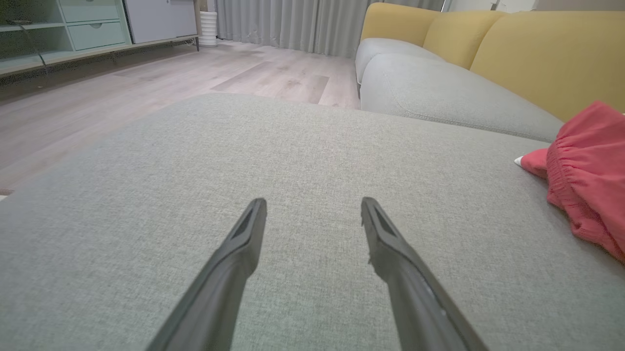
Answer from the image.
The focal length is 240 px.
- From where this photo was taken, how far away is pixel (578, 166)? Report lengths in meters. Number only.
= 0.20
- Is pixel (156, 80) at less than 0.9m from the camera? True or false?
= false
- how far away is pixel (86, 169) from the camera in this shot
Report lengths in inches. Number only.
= 9
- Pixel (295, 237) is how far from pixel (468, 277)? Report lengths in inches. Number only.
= 5
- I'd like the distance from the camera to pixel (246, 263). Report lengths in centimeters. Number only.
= 8
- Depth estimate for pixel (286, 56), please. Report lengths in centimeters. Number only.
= 289
